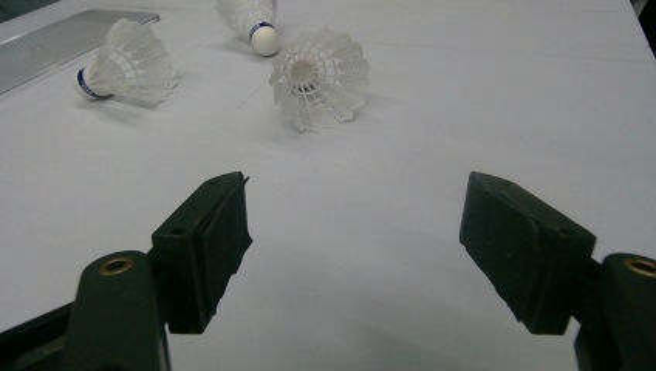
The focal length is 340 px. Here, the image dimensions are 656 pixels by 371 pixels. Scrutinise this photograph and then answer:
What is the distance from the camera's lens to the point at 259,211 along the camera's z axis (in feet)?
0.58

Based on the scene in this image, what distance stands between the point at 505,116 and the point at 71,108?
338 mm

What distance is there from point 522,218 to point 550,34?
31.0cm

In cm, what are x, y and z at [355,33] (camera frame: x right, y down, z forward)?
(2.8, -15.5, 34.2)

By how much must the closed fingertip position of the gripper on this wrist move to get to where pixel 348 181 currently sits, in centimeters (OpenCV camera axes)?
(0.3, -0.9, 7.4)

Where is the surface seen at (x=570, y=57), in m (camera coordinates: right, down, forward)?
(0.193, -0.102, 0.266)

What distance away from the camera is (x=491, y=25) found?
0.32 m

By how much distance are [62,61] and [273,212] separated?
352mm

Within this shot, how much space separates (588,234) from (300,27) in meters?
0.37

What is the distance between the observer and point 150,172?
0.21m

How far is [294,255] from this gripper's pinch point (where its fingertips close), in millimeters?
55

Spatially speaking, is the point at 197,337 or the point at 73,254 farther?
the point at 73,254

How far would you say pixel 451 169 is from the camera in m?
0.19

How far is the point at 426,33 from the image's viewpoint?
32.5 centimetres

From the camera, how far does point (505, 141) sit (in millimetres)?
200

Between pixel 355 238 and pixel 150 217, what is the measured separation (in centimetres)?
11.1

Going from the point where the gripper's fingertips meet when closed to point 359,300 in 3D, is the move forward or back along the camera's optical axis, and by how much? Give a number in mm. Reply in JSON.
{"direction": "forward", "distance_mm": 24}

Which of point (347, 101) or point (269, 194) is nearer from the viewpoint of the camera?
point (269, 194)

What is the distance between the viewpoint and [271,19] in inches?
12.54

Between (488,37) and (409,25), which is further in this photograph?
(409,25)

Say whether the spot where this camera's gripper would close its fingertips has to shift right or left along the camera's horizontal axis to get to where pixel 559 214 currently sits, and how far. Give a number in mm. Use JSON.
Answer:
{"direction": "right", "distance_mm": 42}

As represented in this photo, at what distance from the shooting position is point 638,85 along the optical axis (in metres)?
0.23

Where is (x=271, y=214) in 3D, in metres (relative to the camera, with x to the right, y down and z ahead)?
(-0.029, 0.015, 0.175)

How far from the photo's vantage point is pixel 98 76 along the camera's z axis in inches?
10.15

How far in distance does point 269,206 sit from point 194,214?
10.5cm

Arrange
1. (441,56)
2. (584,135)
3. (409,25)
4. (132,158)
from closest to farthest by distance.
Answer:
(584,135), (132,158), (441,56), (409,25)

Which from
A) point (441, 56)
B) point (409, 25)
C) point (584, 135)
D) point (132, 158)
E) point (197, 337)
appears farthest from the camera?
point (409, 25)
